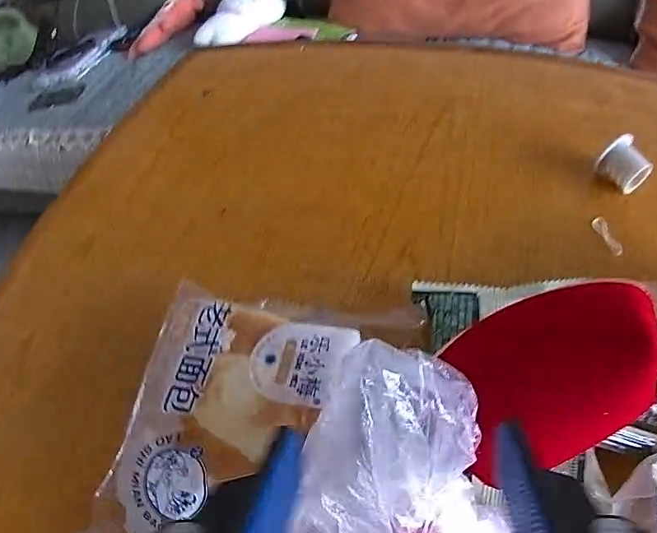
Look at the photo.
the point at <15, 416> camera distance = 22.4cm.
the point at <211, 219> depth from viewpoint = 29.0cm.
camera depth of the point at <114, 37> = 123.0cm.
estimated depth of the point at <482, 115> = 31.9cm.
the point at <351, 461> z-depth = 10.3cm.
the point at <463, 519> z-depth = 10.3cm.
